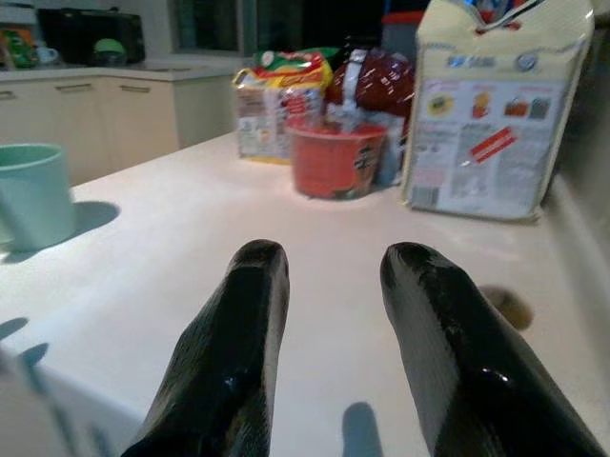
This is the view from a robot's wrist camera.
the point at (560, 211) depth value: 39 centimeters
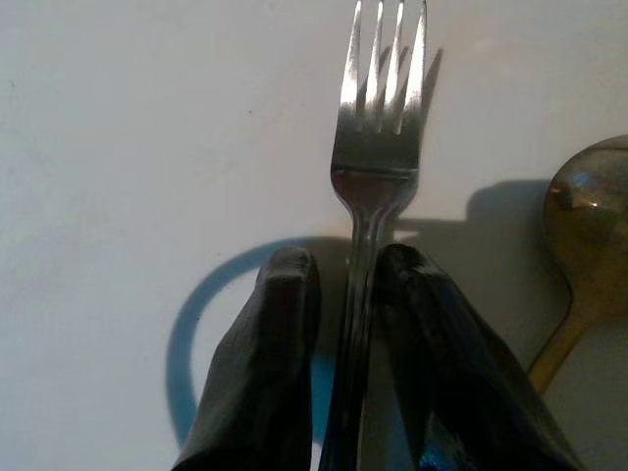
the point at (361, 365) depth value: 9 centimeters
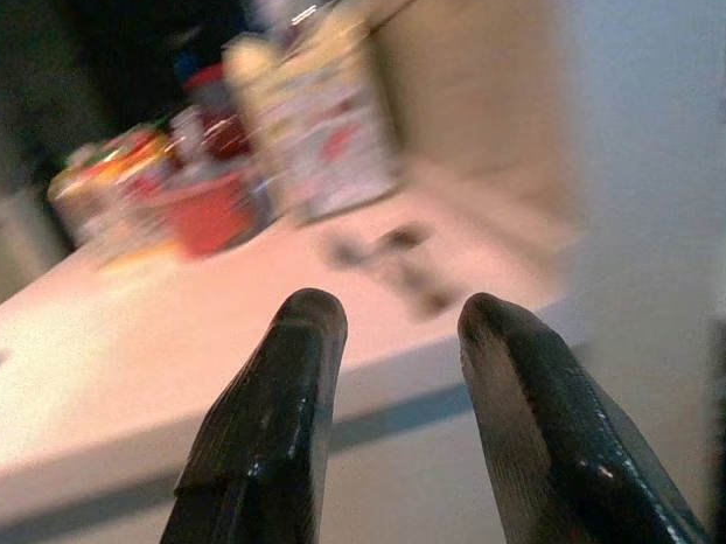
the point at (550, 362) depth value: 7 centimeters
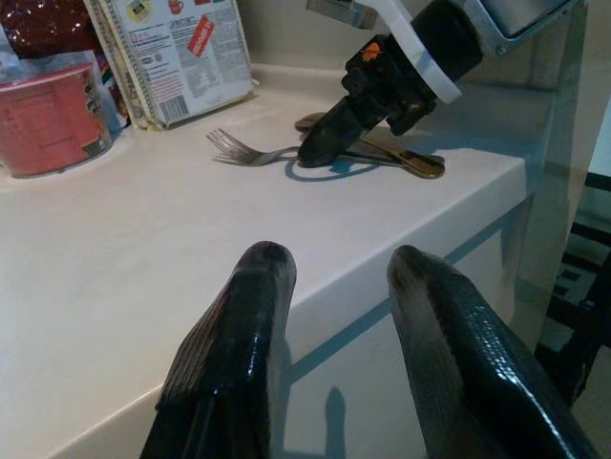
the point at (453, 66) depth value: 23 centimeters
